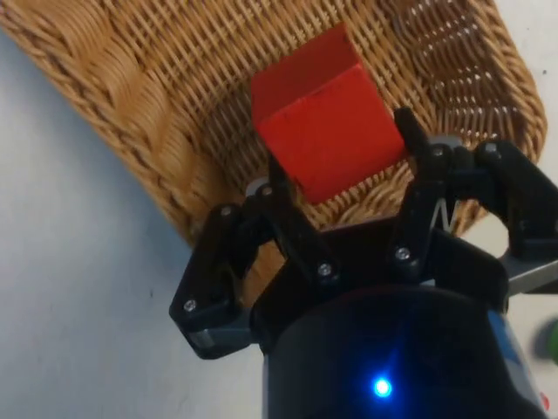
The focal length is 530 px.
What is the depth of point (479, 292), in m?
0.130
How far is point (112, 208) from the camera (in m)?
0.306
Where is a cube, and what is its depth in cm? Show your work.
Position in the image: (325, 131)
Endpoints: (267, 148), (375, 89)
Span in the image = √((375 − 267)² + (148 − 89)²) = 123 px
Actual span ≈ 4.3 cm
Depth = focal length × actual span ÷ span in the image = 530 × 4.3 ÷ 123 = 18.5 cm
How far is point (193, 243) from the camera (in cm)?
25.2
